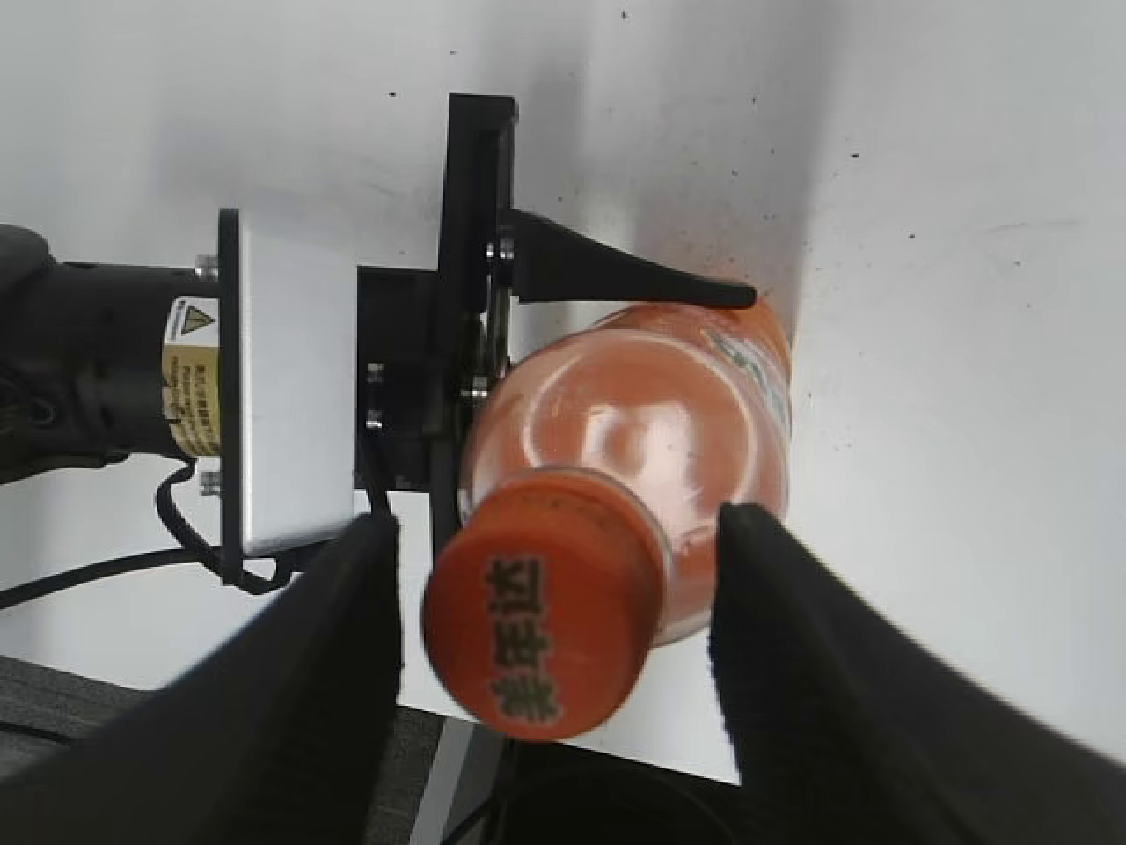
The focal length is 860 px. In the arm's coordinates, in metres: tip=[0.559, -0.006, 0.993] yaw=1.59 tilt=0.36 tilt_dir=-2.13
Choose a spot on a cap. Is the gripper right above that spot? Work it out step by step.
Cap: pixel (555, 606)
Going straight down, the gripper lands at: (558, 571)
Gap right in the picture ≈ 0.005 m
Gap up in the picture ≈ 0.005 m, ignoring height (the point only appears below the landing spot because of the viewpoint)
Picture right, in the arm's axes = (cos(yaw), sin(yaw)) = (cos(1.59), sin(1.59)) = (-0.019, 1.000)
Picture up, in the arm's axes = (-sin(yaw), cos(yaw)) = (-1.000, -0.019)
Move = gap right × picture right + gap up × picture up = 0.005 × (-0.019, 1.000) + 0.005 × (-1.000, -0.019) = (-0.005, 0.005) m
Goal = tip + move = (0.559, -0.006) + (-0.005, 0.005) = (0.554, -0.001) m
Distance to move = √((-0.005)² + 0.005²) = 0.007 m
Lined up (within 0.02 m)? 0.007 < 0.02, so yes
